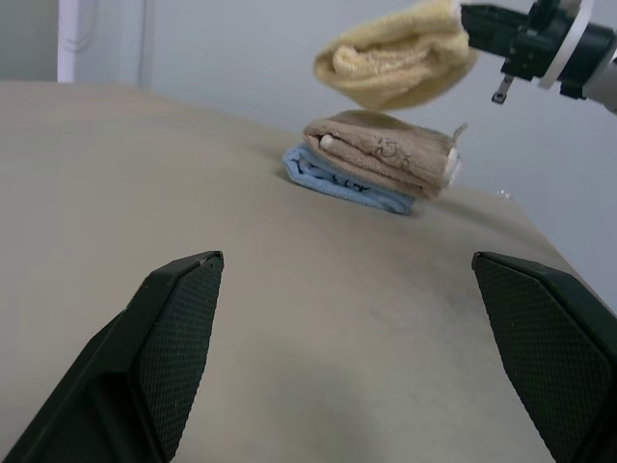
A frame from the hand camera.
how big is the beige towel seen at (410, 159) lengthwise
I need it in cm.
15.1
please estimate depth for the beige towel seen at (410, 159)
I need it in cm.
35.3
